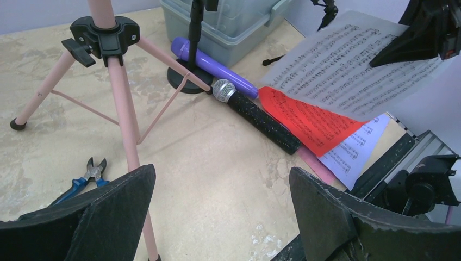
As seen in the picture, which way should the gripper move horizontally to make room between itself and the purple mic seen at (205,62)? right
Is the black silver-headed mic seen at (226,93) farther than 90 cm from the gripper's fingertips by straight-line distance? no
